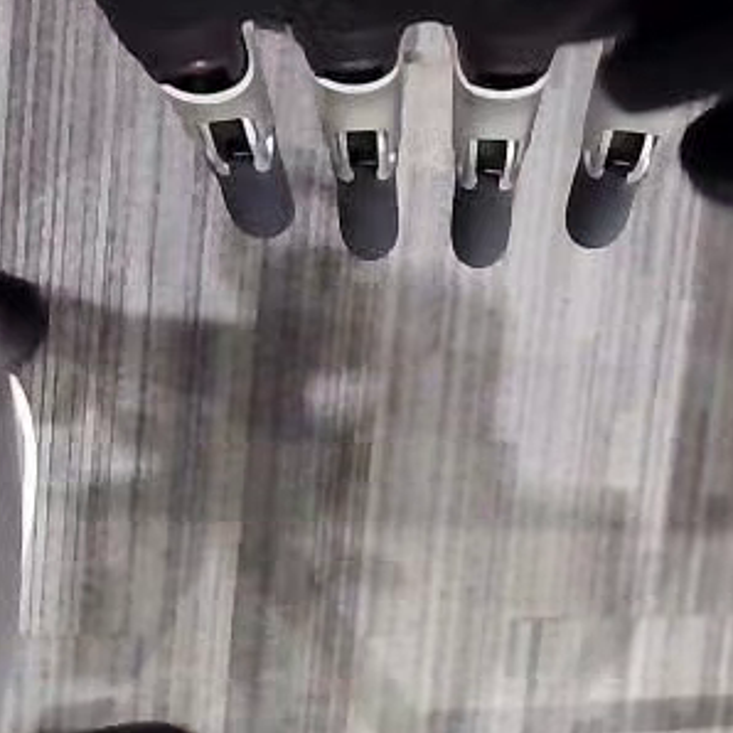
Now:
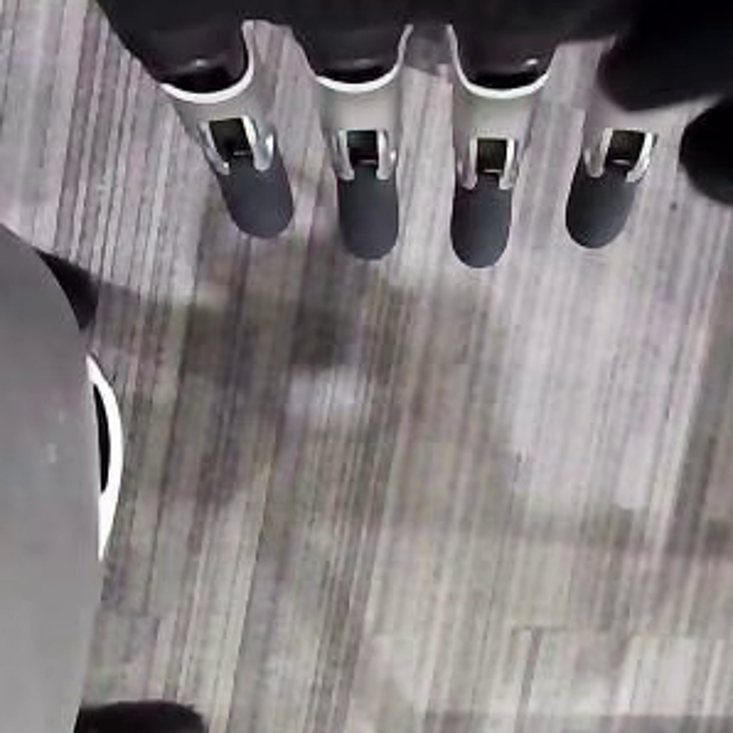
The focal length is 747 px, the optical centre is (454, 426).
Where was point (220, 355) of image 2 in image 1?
[181, 363]
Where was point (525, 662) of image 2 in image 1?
[528, 654]
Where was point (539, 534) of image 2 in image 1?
[531, 522]
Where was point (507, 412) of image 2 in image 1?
[488, 397]
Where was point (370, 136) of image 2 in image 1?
on the gripper
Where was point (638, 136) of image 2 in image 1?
on the gripper
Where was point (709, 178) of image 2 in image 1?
on the gripper
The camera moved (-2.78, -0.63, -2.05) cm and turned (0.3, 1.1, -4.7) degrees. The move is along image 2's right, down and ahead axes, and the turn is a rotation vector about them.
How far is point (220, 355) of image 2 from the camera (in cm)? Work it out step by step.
In image 1: (181, 363)
Lens distortion: small
Without the rotation = (181, 363) rotated by (-0.3, -1.1, 4.7) degrees = (171, 344)
Shift in x = 171 − 220 = -49 px
Pixels from centre = 171 − 454 = -283 px
Depth = (focal length × move right − pixels from centre × move ahead) ÷ shift = (747 × (-2.78) − (-283) × (-2.05)) ÷ (-49) = (-2076.66 − 580.15) ÷ (-49) = -2656.81 ÷ (-49) = 54.2 cm
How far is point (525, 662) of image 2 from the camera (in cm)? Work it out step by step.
In image 1: (528, 654)
Lens distortion: small
Without the rotation = (528, 654) rotated by (-0.3, -1.1, 4.7) degrees = (495, 663)
Shift in x = 495 − 525 = -30 px
Pixels from centre = 495 − 454 = 41 px
Depth = (focal length × move right − pixels from centre × move ahead) ÷ shift = (747 × (-2.78) − 41 × (-2.05)) ÷ (-30) = (-2076.66 − (-84.05)) ÷ (-30) = -1992.61 ÷ (-30) = 66.4 cm
